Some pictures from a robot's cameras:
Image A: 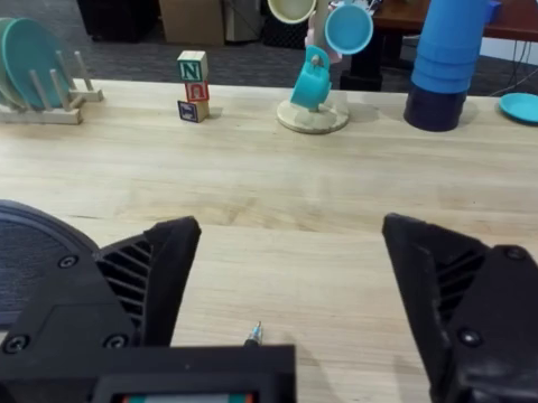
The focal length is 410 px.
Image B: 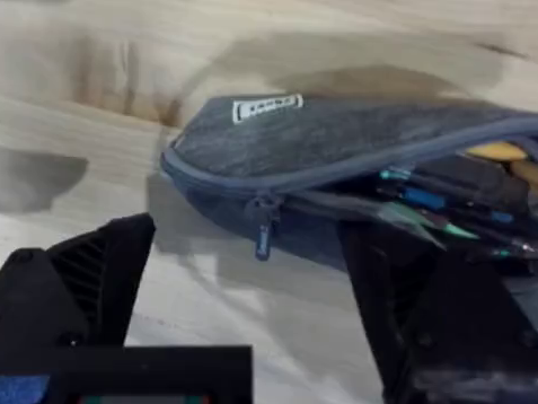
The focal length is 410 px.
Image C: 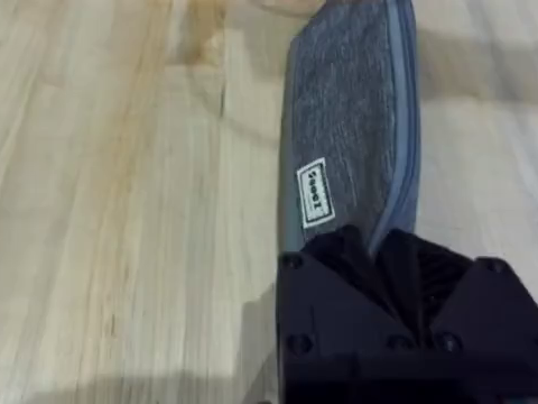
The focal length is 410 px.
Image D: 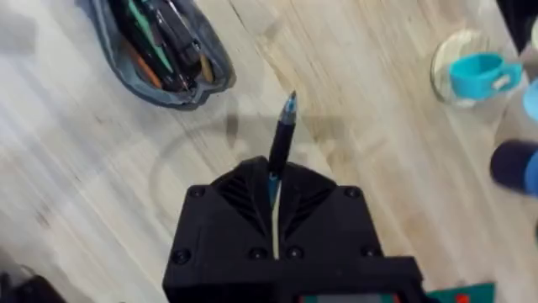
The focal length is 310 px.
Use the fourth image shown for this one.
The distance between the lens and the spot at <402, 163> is 44 cm.
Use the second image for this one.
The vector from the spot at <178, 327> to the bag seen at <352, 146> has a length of 19 cm.
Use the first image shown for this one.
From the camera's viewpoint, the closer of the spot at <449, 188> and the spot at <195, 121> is the spot at <449, 188>.
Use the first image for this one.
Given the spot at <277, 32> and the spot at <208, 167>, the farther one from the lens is the spot at <277, 32>.
